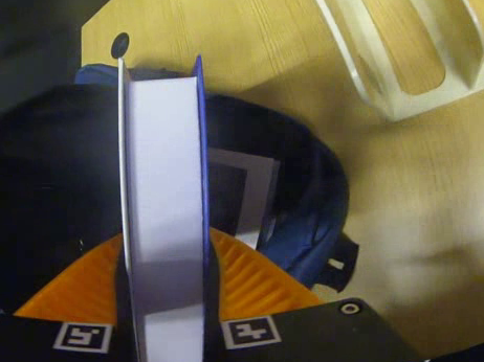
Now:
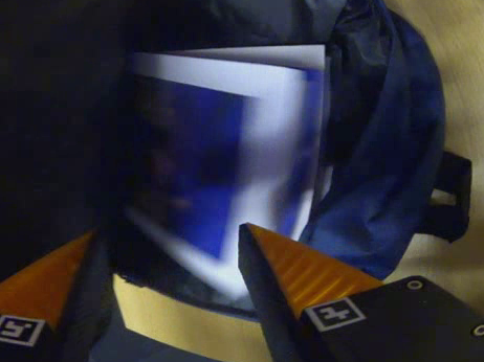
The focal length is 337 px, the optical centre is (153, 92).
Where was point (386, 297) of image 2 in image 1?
on the gripper
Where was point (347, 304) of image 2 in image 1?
on the gripper
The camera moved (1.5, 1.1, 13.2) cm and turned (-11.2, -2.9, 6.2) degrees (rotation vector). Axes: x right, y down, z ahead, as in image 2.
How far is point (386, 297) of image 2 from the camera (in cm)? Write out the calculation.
Same point in image 1: it moves with the camera, so can't triangulate
Depth ≈ 5.8 cm
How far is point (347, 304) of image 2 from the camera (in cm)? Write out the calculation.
Same point in image 1: it moves with the camera, so can't triangulate
Depth ≈ 6.1 cm
